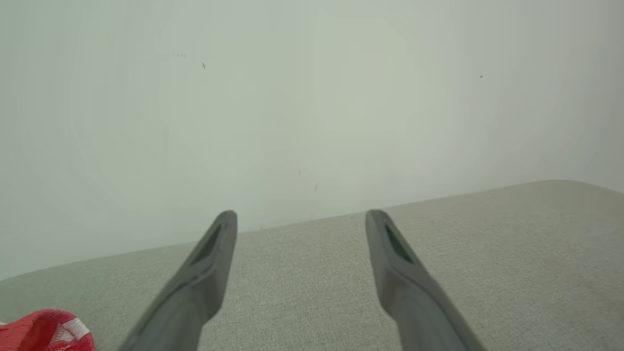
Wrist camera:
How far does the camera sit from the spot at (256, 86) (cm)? 59
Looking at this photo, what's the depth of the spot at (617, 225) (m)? 0.43
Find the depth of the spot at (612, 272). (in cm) 33
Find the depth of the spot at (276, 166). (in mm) 633
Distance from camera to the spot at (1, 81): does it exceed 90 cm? no
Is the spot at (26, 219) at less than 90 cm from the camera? yes
